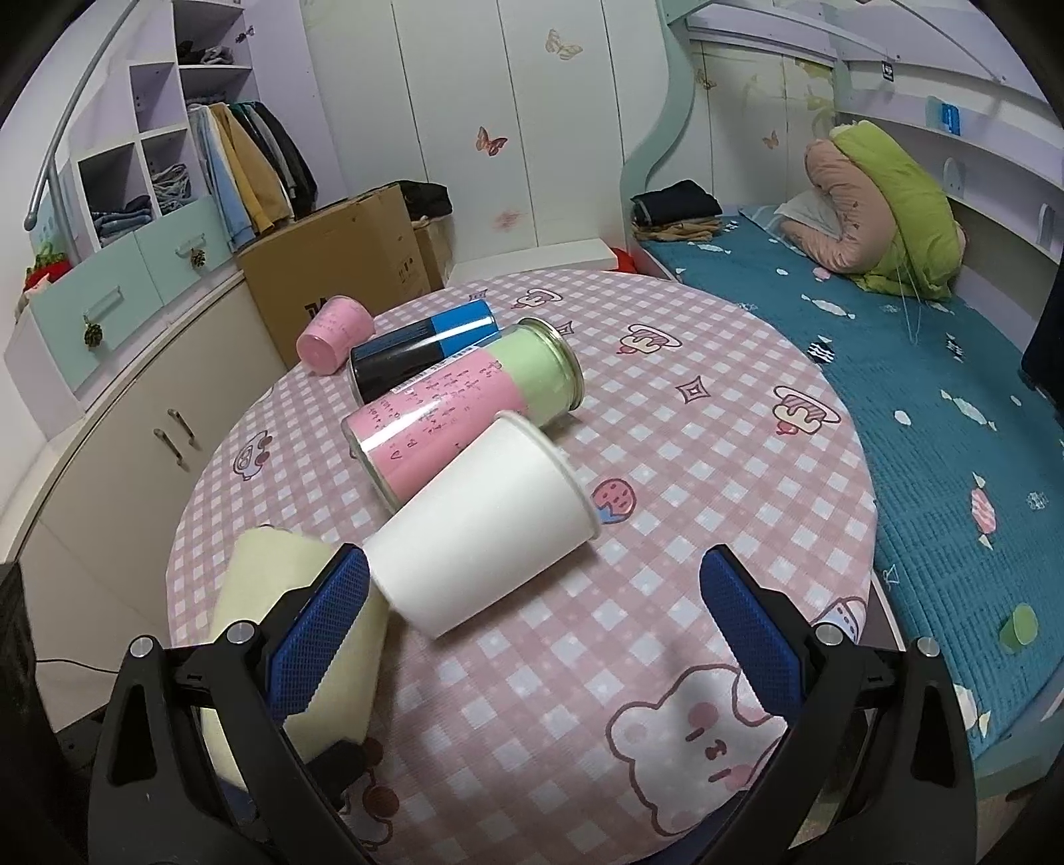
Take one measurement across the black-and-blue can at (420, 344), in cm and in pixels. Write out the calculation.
Real size: about 10.6 cm
Opposite edges: (353, 379), (490, 309)
Size in pixels = sqrt((490 - 353)^2 + (379 - 309)^2) = 154 px
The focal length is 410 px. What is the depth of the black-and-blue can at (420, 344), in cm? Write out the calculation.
Depth = focal length * real size / size in pixels = 410 * 10.6 / 154 = 28.2 cm
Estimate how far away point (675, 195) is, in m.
1.248
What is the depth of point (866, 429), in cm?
53.5
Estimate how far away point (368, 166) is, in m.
1.281
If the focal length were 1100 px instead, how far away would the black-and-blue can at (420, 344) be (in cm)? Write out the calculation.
Depth = focal length * real size / size in pixels = 1100 * 10.6 / 154 = 75.7 cm
